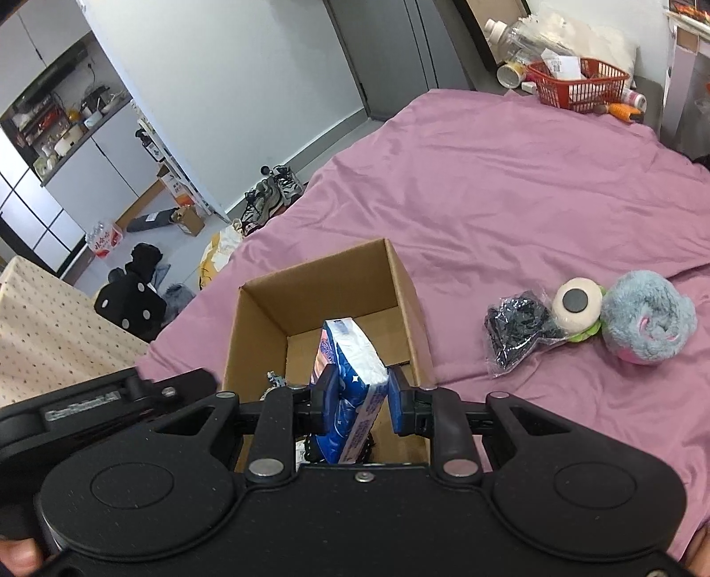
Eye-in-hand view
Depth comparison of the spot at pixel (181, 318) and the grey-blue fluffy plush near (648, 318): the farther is the spot at pixel (181, 318).
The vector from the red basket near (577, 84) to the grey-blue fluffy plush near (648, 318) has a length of 45.5 cm.
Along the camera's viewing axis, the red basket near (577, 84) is 39.1 cm out.
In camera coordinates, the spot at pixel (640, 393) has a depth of 19.4 cm.
